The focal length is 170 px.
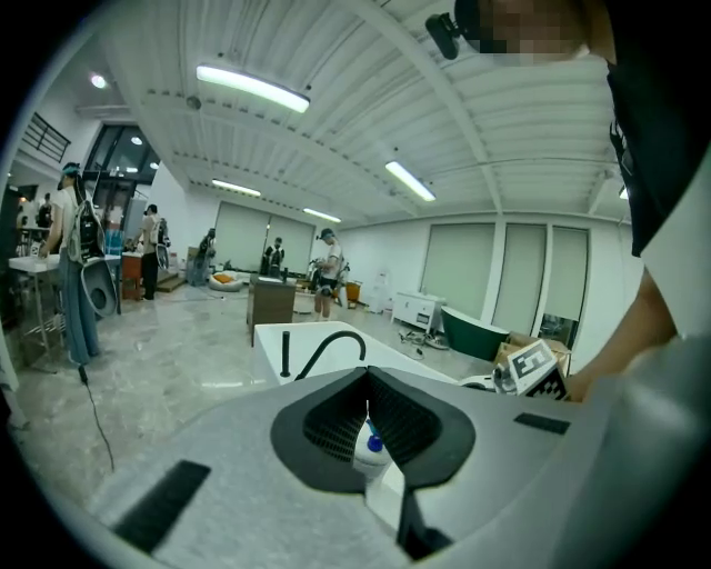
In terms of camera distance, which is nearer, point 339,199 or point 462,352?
point 462,352

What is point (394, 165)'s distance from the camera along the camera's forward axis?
1906 millimetres

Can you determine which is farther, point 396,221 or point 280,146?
point 396,221

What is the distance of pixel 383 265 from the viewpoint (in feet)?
15.292

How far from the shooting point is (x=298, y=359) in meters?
0.773

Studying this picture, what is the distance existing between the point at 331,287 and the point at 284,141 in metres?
2.199

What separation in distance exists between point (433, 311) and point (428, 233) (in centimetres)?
187.9

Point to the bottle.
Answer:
(371, 448)

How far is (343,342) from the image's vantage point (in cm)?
108.3

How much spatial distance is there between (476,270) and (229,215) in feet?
22.150

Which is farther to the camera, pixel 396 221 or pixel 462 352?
pixel 396 221

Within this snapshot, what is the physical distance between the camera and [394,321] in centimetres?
380.5

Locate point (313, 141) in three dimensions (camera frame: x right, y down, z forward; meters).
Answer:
(-0.671, -2.102, 1.985)

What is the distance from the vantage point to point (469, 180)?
217.2cm

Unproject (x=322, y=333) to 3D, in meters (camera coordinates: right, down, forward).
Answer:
(-0.265, 0.357, 1.167)

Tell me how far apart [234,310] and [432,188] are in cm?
418.3

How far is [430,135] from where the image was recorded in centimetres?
154.8

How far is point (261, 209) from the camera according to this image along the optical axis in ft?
15.267
